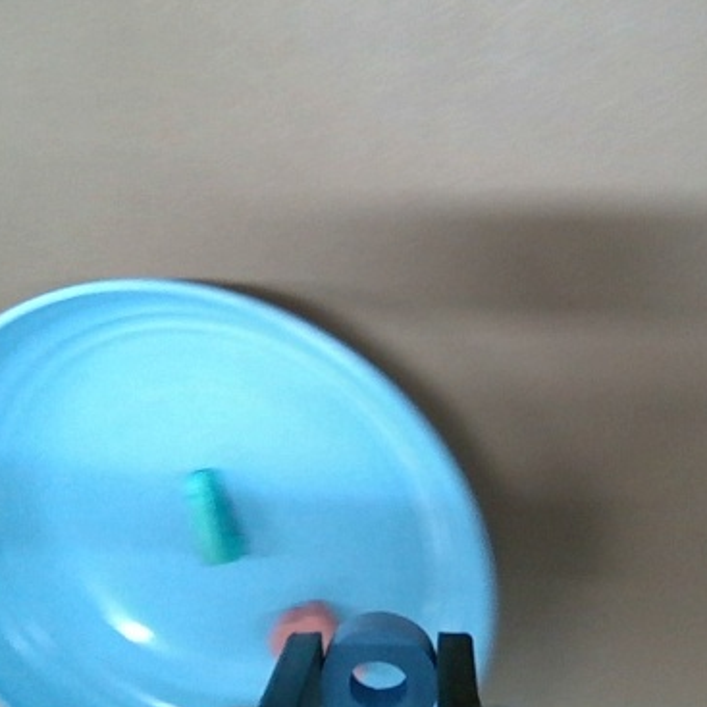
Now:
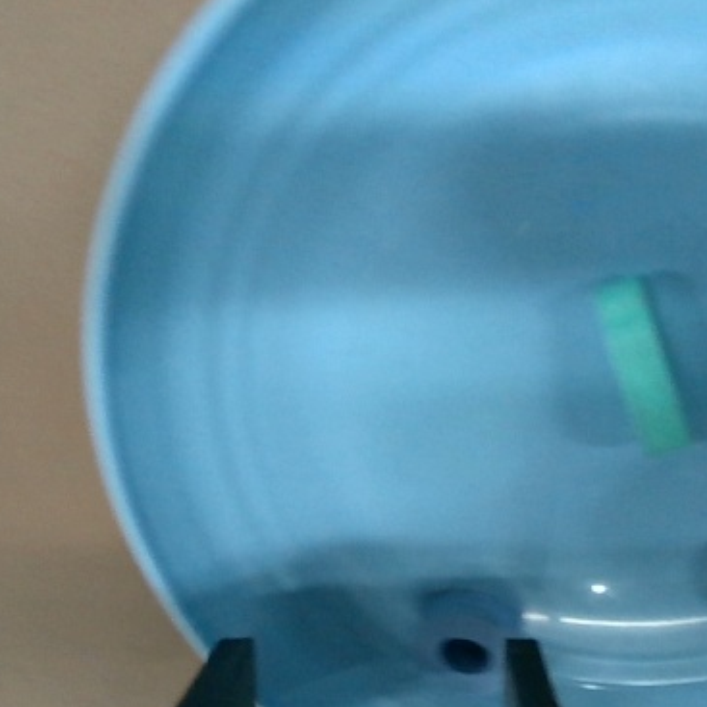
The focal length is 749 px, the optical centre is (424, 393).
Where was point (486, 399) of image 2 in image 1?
[139, 523]
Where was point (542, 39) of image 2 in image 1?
[158, 354]
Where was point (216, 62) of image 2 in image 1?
out of view
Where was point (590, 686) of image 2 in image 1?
[201, 696]
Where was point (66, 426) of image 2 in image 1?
out of view
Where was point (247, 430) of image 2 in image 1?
[3, 524]
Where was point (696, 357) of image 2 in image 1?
[245, 515]
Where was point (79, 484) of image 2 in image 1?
out of view
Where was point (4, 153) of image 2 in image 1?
out of view
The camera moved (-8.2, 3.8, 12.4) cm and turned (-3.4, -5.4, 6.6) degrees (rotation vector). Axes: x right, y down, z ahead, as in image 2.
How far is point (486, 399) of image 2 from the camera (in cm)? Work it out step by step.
Match in image 1: (139, 523)
Lens distortion: small
With the camera's turn undone = (139, 523) rotated by (3.4, 5.4, -6.6) degrees = (233, 501)
Shift in x = 233 - 486 = -253 px
Pixels from centre = 233 - 424 = -191 px
Depth = (focal length * move right - pixels from centre * move ahead) / shift = (749 * (-8.2) - (-191) * 12.4) / (-253) = (-6141.8 - (-2368.4)) / (-253) = -3773.4 / (-253) = 14.9 cm
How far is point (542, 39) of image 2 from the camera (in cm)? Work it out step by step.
Match in image 1: (158, 354)
Lens distortion: small
With the camera's turn undone = (158, 354) rotated by (3.4, 5.4, -6.6) degrees = (229, 337)
Shift in x = 229 - 542 = -313 px
Pixels from centre = 229 - 424 = -195 px
Depth = (focal length * move right - pixels from centre * move ahead) / shift = (749 * (-8.2) - (-195) * 12.4) / (-313) = (-6141.8 - (-2418)) / (-313) = -3723.8 / (-313) = 11.9 cm
